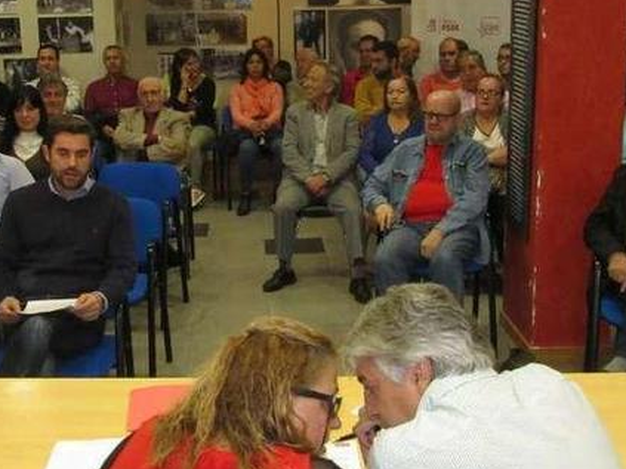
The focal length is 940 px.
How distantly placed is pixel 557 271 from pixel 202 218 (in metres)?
3.42

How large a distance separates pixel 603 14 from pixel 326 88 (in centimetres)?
221

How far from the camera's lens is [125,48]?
9269 millimetres

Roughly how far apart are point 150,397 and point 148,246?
5.45ft

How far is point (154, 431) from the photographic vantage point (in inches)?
59.7

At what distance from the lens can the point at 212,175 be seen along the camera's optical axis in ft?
25.5

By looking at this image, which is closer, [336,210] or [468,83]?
[336,210]

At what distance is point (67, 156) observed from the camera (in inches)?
130

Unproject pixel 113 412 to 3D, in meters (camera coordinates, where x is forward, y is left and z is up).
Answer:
(2.23, 0.48, -0.42)

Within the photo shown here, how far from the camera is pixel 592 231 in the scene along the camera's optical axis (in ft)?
12.2

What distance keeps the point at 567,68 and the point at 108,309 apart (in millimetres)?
2049

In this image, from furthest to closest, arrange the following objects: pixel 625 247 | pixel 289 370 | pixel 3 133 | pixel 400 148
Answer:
1. pixel 3 133
2. pixel 400 148
3. pixel 625 247
4. pixel 289 370

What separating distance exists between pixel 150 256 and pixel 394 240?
1.12 m

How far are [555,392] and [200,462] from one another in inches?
24.0

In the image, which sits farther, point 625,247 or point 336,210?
point 336,210

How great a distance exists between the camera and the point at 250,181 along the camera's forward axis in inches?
284

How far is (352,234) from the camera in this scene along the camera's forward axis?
5265 millimetres

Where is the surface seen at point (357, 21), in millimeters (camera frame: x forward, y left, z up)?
(9737, -462, 2230)

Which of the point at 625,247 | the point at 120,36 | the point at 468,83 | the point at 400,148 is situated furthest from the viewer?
the point at 120,36

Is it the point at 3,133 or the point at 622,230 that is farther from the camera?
the point at 3,133

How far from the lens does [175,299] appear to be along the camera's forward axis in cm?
514

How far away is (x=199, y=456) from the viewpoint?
144 centimetres

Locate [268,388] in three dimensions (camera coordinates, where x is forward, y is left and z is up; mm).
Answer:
(1519, 72, -248)
